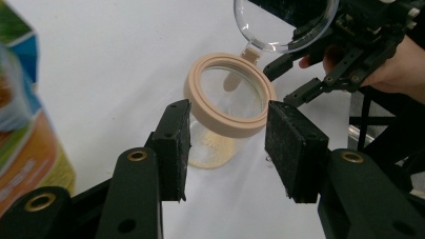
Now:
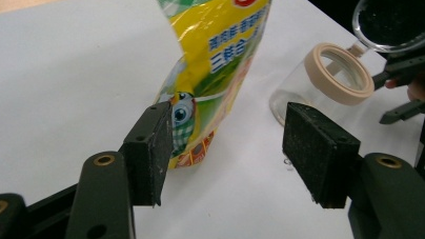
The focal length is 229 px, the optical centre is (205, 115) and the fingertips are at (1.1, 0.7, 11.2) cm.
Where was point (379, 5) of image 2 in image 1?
out of view
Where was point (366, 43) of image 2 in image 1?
[259, 44]
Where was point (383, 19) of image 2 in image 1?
[271, 9]
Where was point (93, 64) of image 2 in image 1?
out of view
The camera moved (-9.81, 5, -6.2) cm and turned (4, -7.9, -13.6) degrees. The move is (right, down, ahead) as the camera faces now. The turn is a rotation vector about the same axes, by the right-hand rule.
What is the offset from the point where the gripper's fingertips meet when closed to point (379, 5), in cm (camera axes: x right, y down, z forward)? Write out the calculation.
Match in image 1: out of view, so can't triangulate
Estimated depth ≈ 24.9 cm
Right of the camera ≈ 19.2 cm
Down from the camera ≈ -12.1 cm
Offset = (right, down, depth) - fingertips = (19.2, -12.1, 24.9) - (1.1, 0.7, 11.2) = (18.1, -12.8, 13.7) cm
Between the fingers? no
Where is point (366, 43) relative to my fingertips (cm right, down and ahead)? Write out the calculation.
Match in image 1: (259, 44)
Lens distortion: small
Corrected for the turn = (259, 44) rotated by (-4, 7.9, 13.6) degrees = (306, 77)
Disparity in x = 306 - 366 = -60 px
Pixels from centre = 306 - 205 = 101 px
Depth = (focal length · move right - pixels from centre · move ahead) / disparity = (229 · (-9.81) - 101 · (-6.2)) / (-60) = (-2246.49 - (-626.2)) / (-60) = -1620.29 / (-60) = 27.0 cm
Right of the camera ≈ 19.3 cm
Down from the camera ≈ -8.6 cm
Offset = (right, down, depth) - fingertips = (19.3, -8.6, 27.0) - (1.1, 0.7, 11.2) = (18.2, -9.3, 15.8) cm
Between the fingers? no
